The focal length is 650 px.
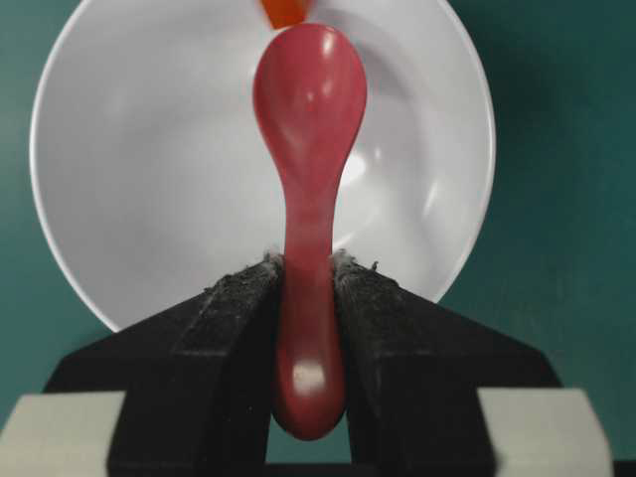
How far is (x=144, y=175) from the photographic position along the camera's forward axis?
0.841 ft

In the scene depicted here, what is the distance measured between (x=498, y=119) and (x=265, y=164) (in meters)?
0.098

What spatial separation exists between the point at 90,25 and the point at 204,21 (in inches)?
1.74

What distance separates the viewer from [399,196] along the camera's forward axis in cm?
25.0

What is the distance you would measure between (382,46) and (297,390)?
14.8cm

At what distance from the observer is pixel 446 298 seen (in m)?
0.273

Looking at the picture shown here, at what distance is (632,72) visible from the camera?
0.853ft

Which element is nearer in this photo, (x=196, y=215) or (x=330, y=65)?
(x=330, y=65)

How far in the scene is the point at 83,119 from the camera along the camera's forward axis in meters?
0.231

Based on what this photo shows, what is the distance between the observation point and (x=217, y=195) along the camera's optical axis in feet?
0.877

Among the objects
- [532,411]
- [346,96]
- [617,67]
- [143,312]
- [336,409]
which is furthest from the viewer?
[617,67]

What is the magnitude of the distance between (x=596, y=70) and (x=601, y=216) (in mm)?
59

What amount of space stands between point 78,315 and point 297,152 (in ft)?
0.536

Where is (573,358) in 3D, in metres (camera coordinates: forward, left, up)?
(0.269, -0.108, -0.046)

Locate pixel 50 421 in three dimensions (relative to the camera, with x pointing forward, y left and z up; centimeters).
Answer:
(7.2, 3.0, -2.0)

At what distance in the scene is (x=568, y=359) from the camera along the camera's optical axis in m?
0.269

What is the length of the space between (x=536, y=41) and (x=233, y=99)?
0.126m

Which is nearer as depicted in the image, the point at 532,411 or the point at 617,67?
the point at 532,411

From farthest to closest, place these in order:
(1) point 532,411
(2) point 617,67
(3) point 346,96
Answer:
(2) point 617,67 → (3) point 346,96 → (1) point 532,411

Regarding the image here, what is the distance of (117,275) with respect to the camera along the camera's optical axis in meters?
0.230

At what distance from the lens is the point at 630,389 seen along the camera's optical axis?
267mm

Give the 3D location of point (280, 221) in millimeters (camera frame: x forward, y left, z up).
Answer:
(268, 14, 11)

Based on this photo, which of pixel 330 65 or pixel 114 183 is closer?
pixel 330 65
